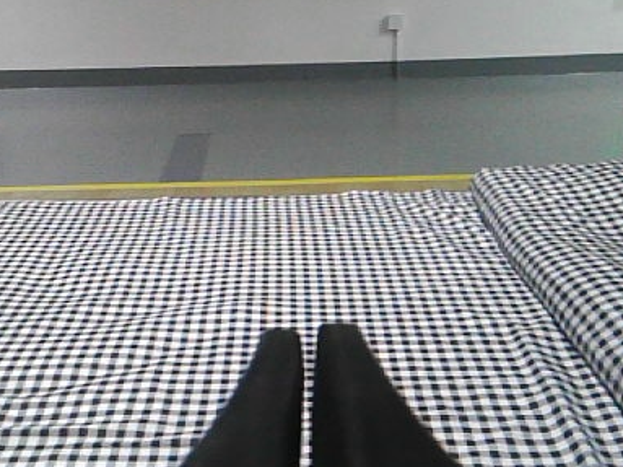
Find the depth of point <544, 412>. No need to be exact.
about 90 cm

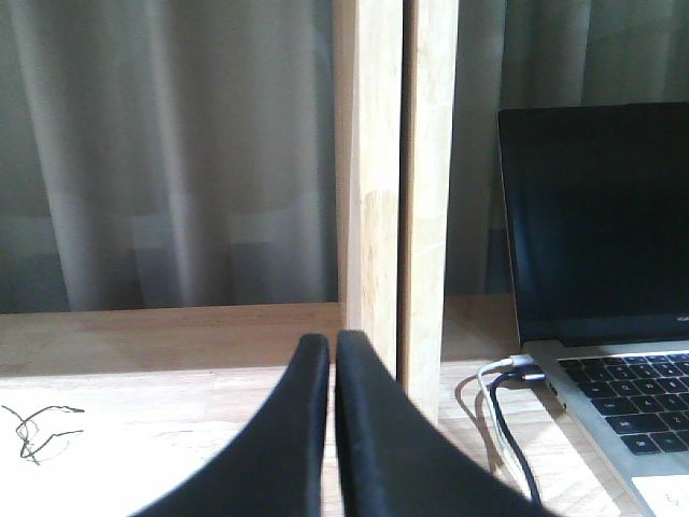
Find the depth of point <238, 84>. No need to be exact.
about 59 cm

